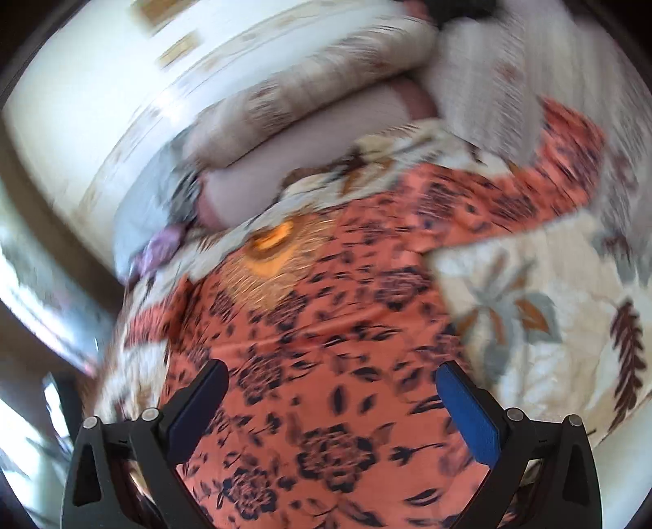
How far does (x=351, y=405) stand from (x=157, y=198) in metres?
0.890

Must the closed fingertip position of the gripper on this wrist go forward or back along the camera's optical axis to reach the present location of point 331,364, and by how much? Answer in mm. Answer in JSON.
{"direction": "forward", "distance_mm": 121}

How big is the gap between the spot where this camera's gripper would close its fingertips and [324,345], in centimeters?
14.3

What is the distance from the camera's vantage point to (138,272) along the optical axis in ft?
2.488

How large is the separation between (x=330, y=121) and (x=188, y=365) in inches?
25.51

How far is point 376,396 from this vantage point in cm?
20.8

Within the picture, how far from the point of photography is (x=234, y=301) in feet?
1.330

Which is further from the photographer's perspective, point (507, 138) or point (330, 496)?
point (507, 138)

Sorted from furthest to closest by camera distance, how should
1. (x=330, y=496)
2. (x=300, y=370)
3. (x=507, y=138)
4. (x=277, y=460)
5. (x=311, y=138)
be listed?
(x=311, y=138) > (x=507, y=138) > (x=300, y=370) > (x=277, y=460) > (x=330, y=496)

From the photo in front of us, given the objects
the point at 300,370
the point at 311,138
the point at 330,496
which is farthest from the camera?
the point at 311,138

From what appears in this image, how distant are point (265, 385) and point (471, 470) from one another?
22.9 centimetres

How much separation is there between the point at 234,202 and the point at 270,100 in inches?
12.90

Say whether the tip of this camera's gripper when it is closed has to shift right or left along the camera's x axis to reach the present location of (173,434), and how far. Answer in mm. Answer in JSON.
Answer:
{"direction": "left", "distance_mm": 52}

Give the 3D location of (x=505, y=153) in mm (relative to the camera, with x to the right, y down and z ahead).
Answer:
(330, -250, 338)

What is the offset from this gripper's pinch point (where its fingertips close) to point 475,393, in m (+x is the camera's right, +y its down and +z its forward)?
(0.055, 0.005, -0.050)

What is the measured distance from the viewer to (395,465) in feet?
0.525

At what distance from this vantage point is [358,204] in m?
0.420

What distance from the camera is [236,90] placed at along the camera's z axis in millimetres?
669

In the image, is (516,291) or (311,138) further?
(311,138)

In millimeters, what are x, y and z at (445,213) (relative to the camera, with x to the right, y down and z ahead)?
(150, -93, 293)

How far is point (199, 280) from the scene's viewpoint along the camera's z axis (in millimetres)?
529

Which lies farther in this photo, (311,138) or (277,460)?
(311,138)

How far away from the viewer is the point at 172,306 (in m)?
0.458

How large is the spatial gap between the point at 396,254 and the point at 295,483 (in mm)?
277

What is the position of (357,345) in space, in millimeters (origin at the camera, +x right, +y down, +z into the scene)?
(28, 62, 252)

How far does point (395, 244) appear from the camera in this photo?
1.005 feet

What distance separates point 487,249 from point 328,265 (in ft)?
0.707
